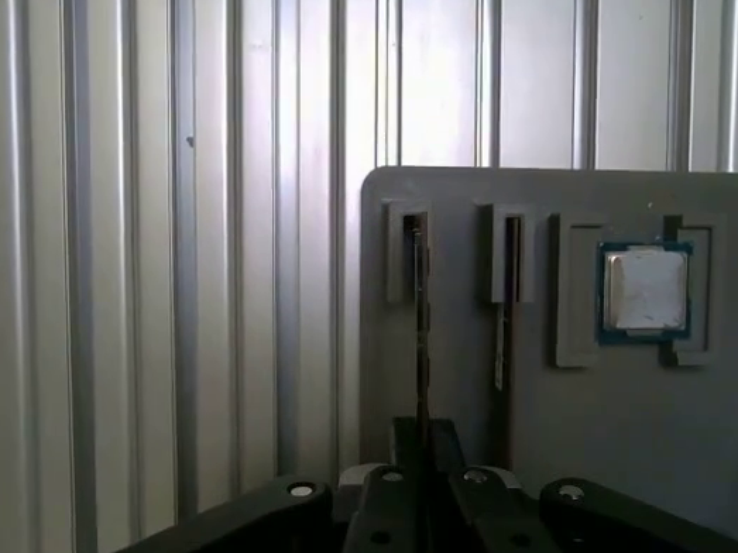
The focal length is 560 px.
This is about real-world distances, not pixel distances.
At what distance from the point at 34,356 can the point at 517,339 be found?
0.611 ft

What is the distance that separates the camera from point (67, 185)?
0.213 m

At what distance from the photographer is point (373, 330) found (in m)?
0.213

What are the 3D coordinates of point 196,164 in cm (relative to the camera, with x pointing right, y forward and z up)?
(-6.6, 21.4, 4.3)

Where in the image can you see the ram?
(419, 326)

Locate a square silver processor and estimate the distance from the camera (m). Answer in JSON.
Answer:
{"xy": [645, 291], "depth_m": 0.202}

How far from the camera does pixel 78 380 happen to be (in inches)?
8.63

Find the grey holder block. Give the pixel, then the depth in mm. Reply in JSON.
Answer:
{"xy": [718, 454], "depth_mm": 220}

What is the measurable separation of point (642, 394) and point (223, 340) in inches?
6.54

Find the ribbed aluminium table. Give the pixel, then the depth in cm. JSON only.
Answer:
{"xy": [140, 271], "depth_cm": 21.7}

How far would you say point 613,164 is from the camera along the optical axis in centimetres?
21.8

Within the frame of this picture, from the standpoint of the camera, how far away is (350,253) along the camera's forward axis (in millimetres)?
218

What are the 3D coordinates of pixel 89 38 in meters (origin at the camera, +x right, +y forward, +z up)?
(-0.106, 0.210, 0.090)

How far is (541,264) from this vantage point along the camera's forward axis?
8.27 inches

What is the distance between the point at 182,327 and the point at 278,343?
38 millimetres

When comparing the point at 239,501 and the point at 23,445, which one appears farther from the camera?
the point at 23,445

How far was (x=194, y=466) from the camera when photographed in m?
0.223

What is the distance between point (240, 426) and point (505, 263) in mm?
121

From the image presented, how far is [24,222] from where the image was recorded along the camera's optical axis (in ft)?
0.702

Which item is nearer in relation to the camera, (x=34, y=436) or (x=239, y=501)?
(x=239, y=501)

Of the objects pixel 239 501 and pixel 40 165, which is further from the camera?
pixel 40 165
